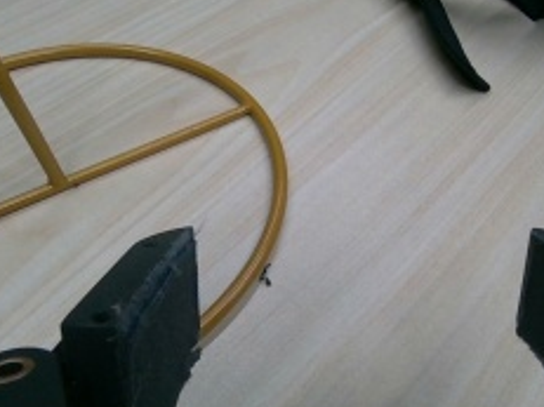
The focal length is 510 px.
**How far off is the spot at (272, 208) from whoever took this picture, in millimeters? Answer in a sentence.**
The depth is 176 mm.

**How far off is the spot at (281, 227) from whoever took this picture, in millimeters? Answer in a sentence.**
The depth is 174 mm.

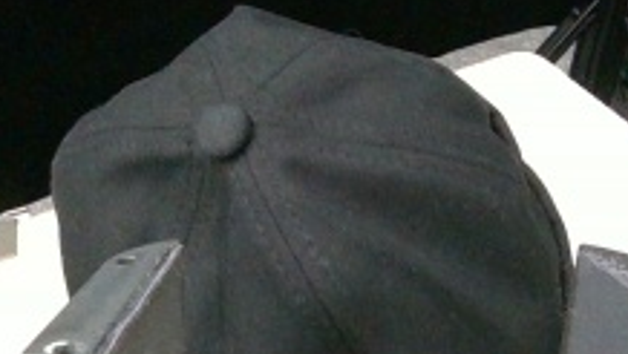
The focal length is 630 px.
**How far off is the spot at (159, 125) from whoever took this picture, in millimeters? Answer in a sentence.**
The depth is 182 mm.

**How far off is the spot at (566, 38) from whoever took this picture, in millimeters? Answer in a sentence.**
The depth is 1362 mm.

